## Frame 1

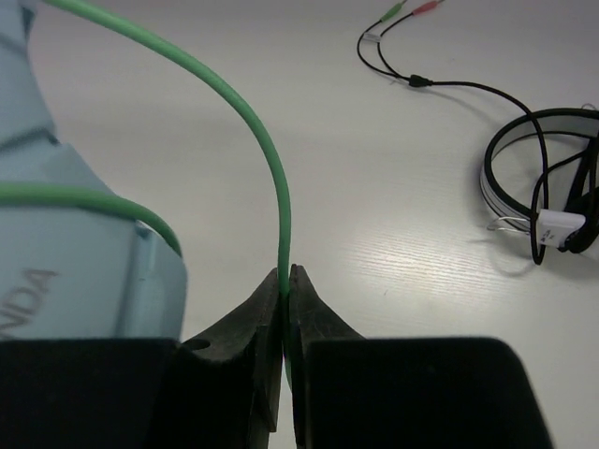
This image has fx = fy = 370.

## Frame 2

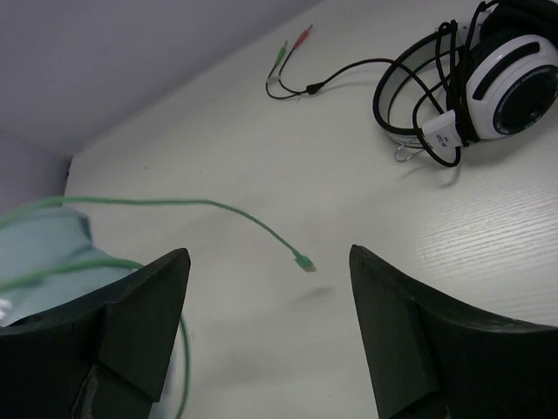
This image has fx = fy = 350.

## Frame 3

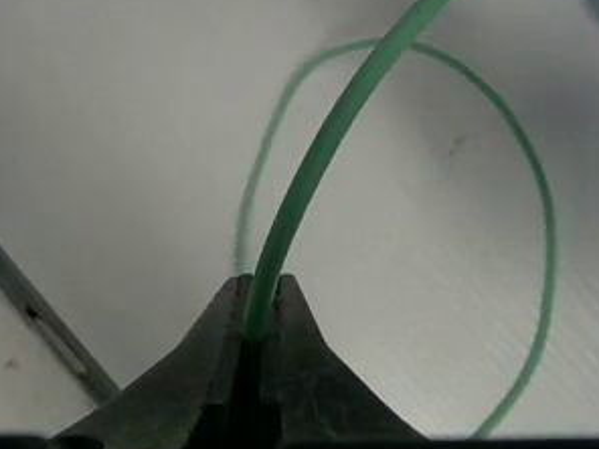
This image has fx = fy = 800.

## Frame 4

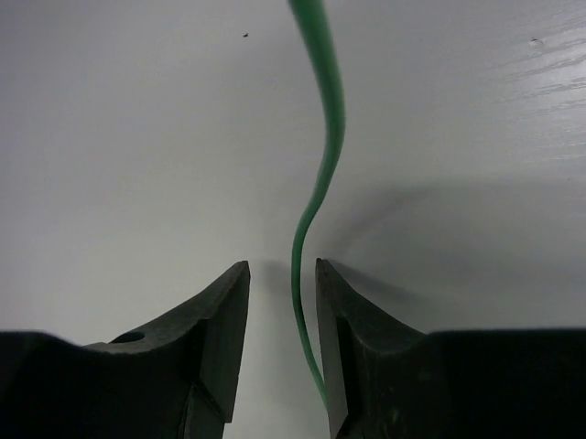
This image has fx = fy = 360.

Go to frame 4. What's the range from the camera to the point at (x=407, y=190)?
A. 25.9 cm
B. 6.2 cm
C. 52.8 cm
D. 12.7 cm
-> D
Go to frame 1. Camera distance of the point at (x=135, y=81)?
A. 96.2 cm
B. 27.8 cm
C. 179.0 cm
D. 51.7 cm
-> D
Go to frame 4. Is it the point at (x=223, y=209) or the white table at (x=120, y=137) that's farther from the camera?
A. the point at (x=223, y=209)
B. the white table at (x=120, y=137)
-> B
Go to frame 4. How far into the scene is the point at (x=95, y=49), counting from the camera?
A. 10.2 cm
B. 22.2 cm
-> B
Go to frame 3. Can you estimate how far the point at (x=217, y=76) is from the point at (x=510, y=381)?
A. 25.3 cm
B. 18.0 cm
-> B
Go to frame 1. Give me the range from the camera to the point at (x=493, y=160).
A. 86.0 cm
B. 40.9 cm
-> B
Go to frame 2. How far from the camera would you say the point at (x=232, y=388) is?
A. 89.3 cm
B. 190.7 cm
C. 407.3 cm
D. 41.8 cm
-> D
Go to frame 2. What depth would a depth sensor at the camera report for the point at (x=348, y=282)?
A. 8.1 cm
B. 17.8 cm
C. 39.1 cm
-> C
